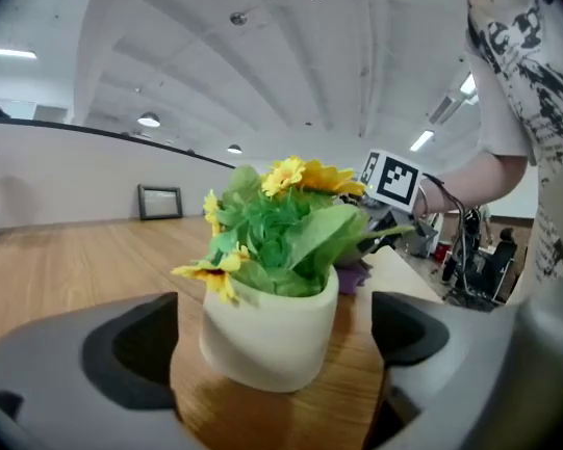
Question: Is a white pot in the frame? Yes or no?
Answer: Yes.

